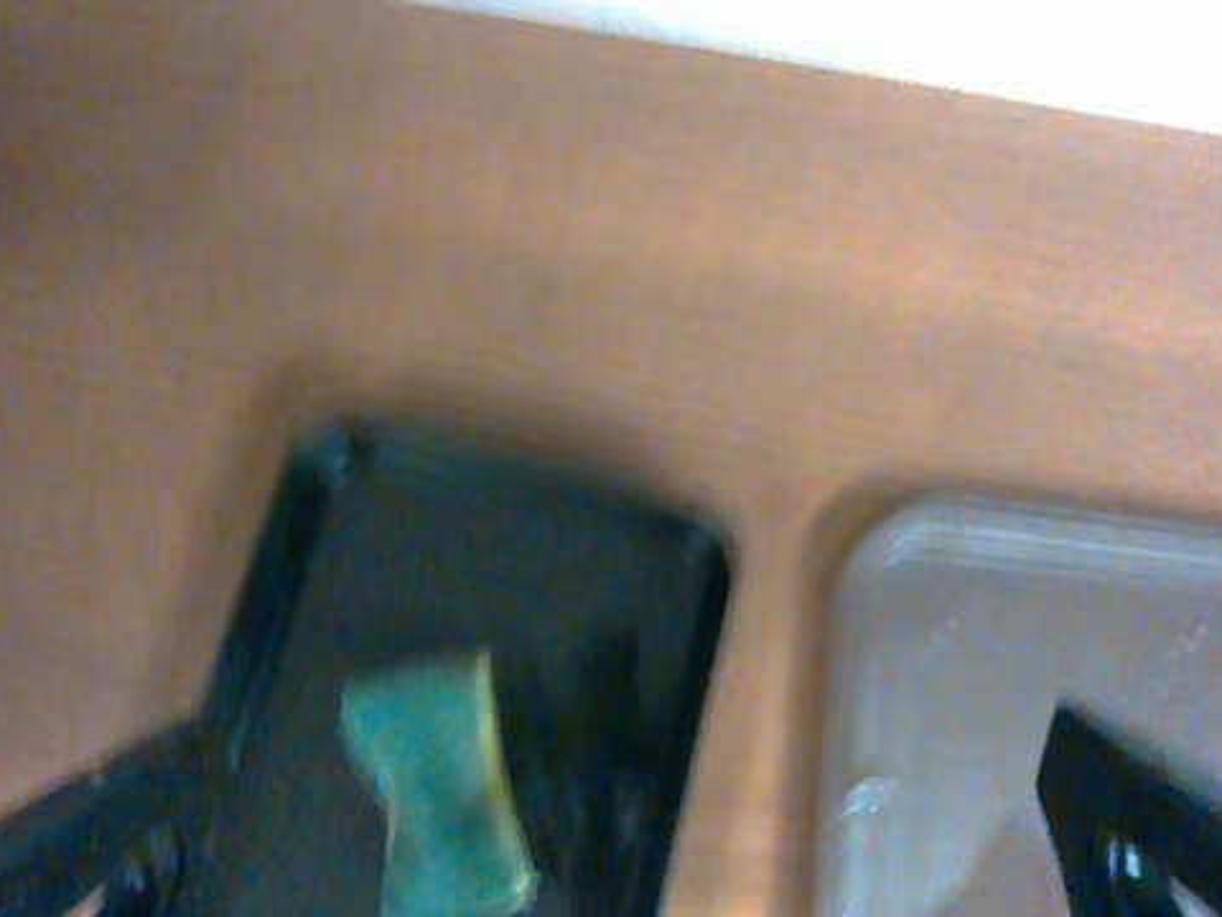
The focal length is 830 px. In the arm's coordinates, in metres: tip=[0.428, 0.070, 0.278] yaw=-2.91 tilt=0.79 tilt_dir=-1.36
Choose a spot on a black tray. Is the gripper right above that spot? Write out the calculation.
Black tray: pixel (589, 584)
Spot straight below the gripper: (622, 749)
Gap right in the image ≈ -0.017 m
Gap up in the image ≈ 0.073 m
Image right, in the arm's axes = (cos(yaw), sin(yaw)) = (cos(-2.91), sin(-2.91)) = (-0.973, -0.230)
Image up, in the arm's axes = (-sin(yaw), cos(yaw)) = (0.230, -0.973)
Move = gap right · image right + gap up · image up = -0.017 · (-0.973, -0.230) + 0.073 · (0.230, -0.973) = (0.033, -0.067) m
Target = tip + move = (0.428, 0.070) + (0.033, -0.067) = (0.461, 0.003) m
Length of the move = √(0.033² + (-0.067)²) = 0.075 m
Lined up (within 0.02 m)? 0.075 ≥ 0.02, so no
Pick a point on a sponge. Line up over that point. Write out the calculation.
Sponge: pixel (439, 778)
Spot straight below the gripper: (622, 749)
Gap right in the image ≈ -0.078 m
Gap up in the image ≈ -0.012 m
Image right, in the arm's axes = (cos(yaw), sin(yaw)) = (cos(-2.91), sin(-2.91)) = (-0.973, -0.230)
Image up, in the arm's axes = (-sin(yaw), cos(yaw)) = (0.230, -0.973)
Move = gap right · image right + gap up · image up = -0.078 · (-0.973, -0.230) + (-0.012) · (0.230, -0.973) = (0.073, 0.030) m
Target = tip + move = (0.428, 0.070) + (0.073, 0.030) = (0.501, 0.100) m
Length of the move = √(0.073² + 0.030²) = 0.079 m
Lined up already (within 0.02 m)? 0.079 ≥ 0.02, so no
